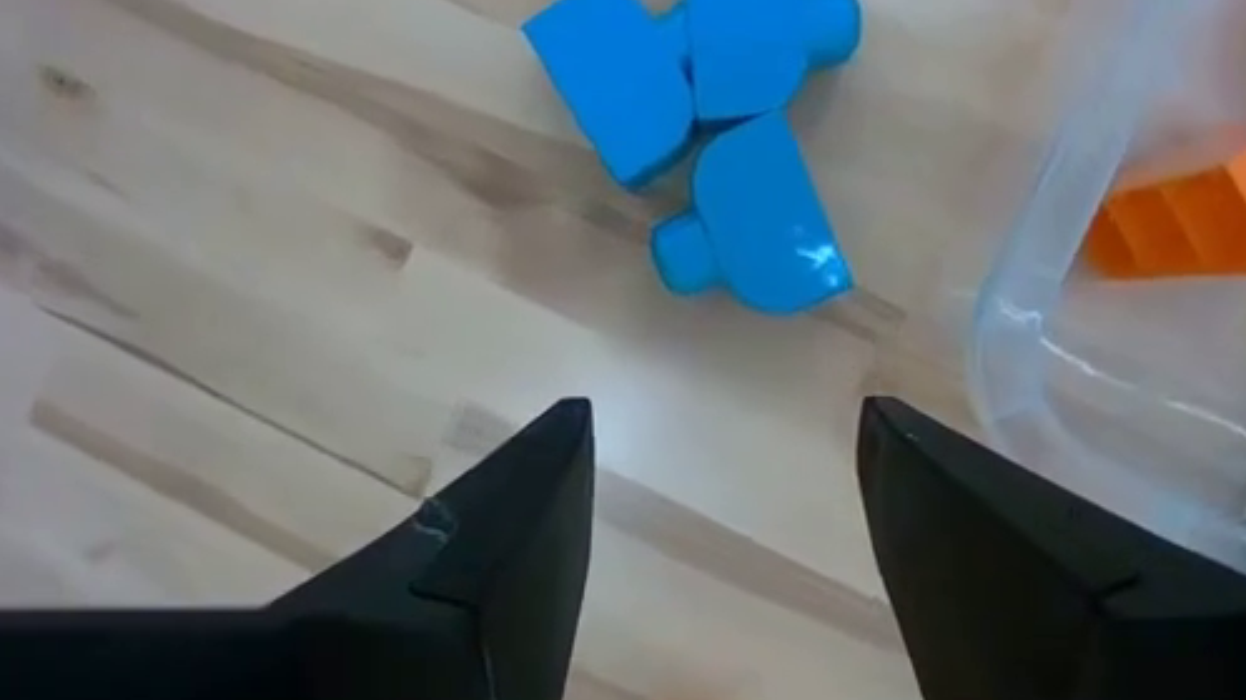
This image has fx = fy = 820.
How much is the width of the small blue plastic block at (753, 242)? It's about 5.8 centimetres across.
